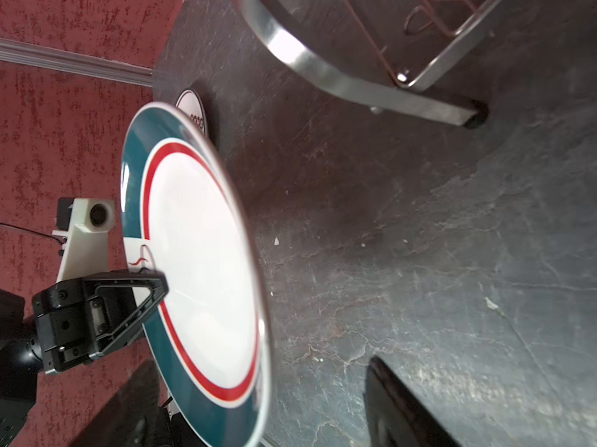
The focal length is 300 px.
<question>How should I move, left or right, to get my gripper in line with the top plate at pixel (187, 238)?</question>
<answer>left</answer>
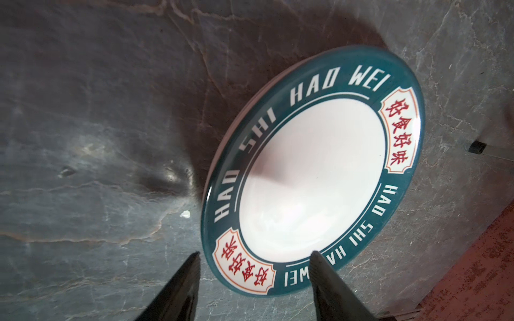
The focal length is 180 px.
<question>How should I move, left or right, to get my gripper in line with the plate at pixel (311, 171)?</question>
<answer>right</answer>
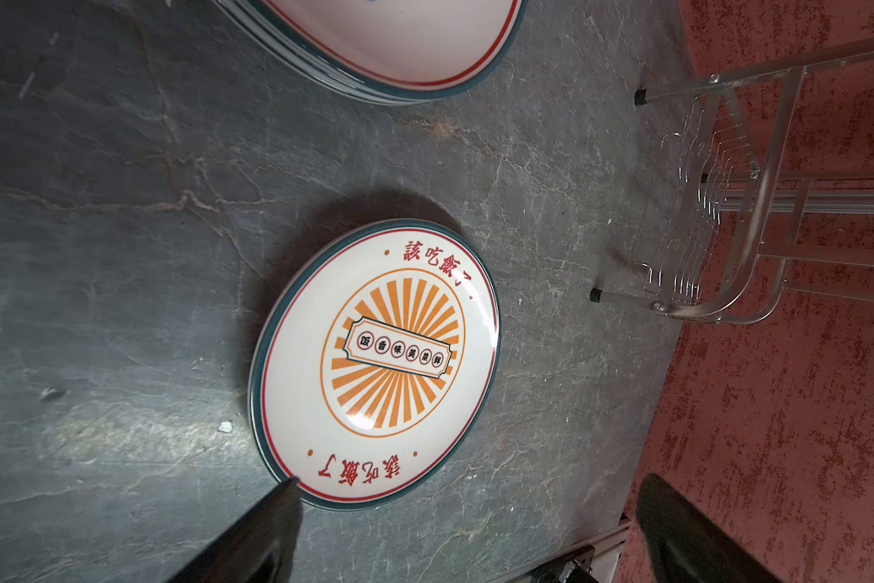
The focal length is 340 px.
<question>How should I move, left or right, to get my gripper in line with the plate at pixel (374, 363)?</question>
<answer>left</answer>
